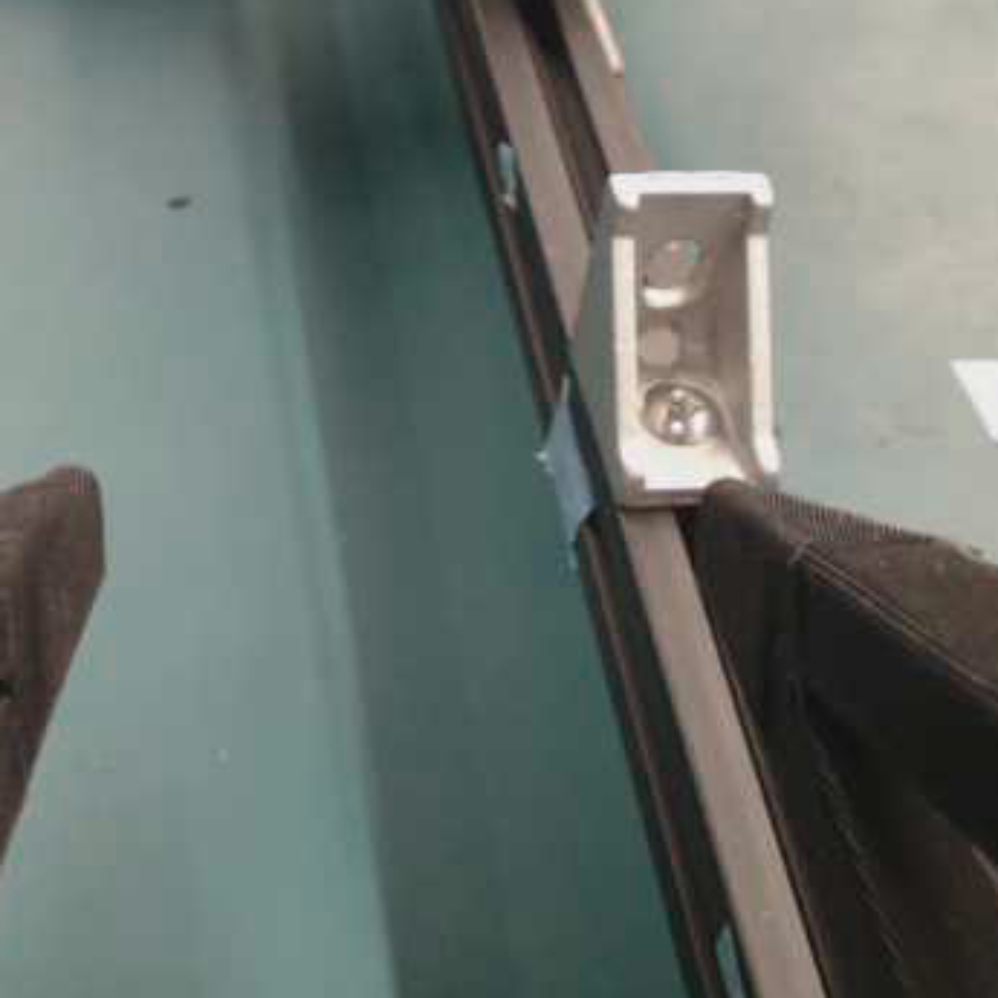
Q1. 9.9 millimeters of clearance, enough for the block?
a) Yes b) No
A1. b)

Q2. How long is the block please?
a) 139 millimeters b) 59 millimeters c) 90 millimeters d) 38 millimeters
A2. d)

